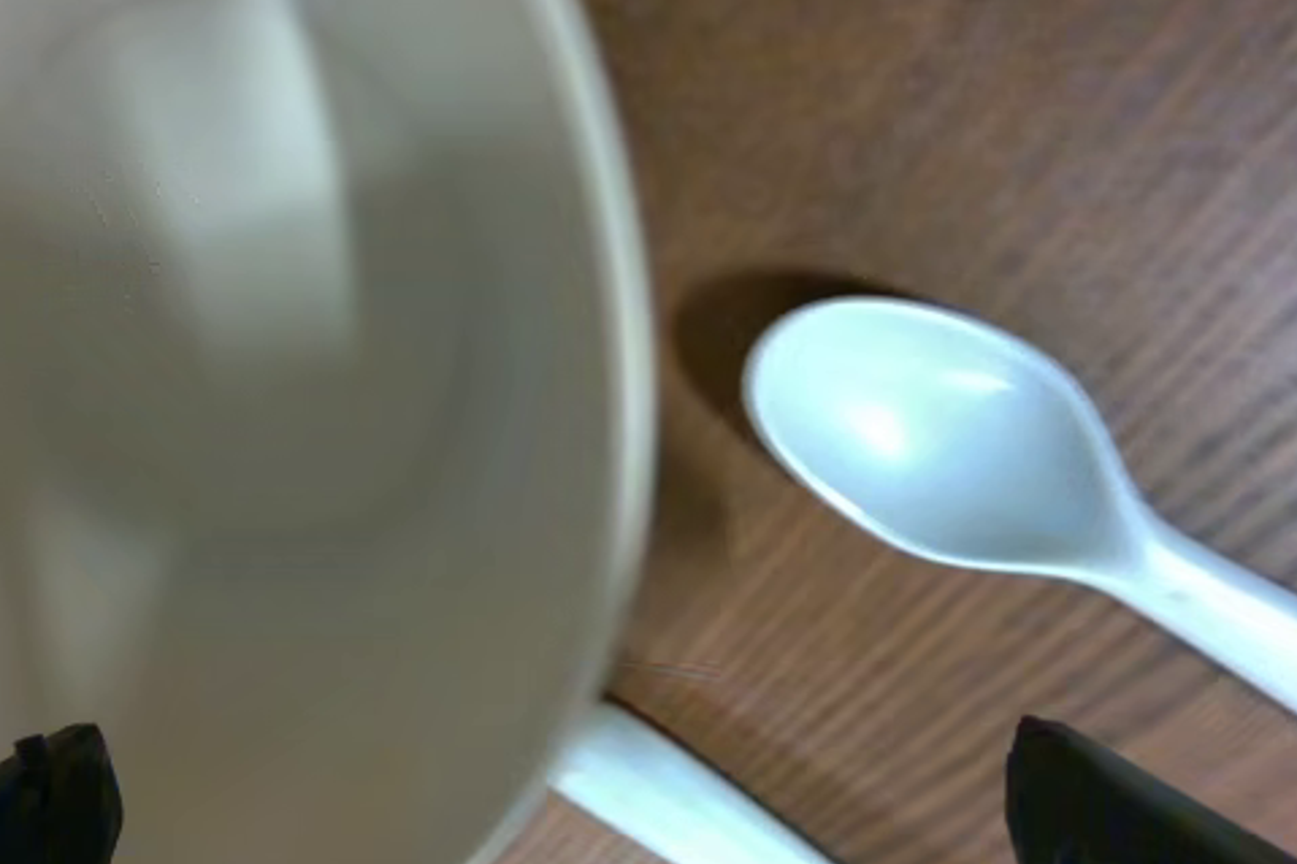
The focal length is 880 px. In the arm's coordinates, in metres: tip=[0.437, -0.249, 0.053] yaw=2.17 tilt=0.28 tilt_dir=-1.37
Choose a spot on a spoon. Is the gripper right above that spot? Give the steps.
Spoon: at (954, 456)
Where the gripper would land: (631, 550)
Gap right in the picture ~ 0.047 m
Gap up in the picture ~ 0.024 m
Picture right, in the arm's axes = (cos(yaw), sin(yaw)) = (cos(2.17), sin(2.17)) = (-0.564, 0.826)
Picture up, in the arm's axes = (-sin(yaw), cos(yaw)) = (-0.826, -0.564)
Move = gap right * picture right + gap up * picture up = 0.047 * (-0.564, 0.826) + 0.024 * (-0.826, -0.564) = (-0.046, 0.025) m
Target = tip + move = (0.437, -0.249) + (-0.046, 0.025) = (0.391, -0.224) m
Distance to move = sqrt((-0.046)**2 + 0.025**2) = 0.052 m
Lined up (within 0.02 m)? 0.052 >= 0.02, so no
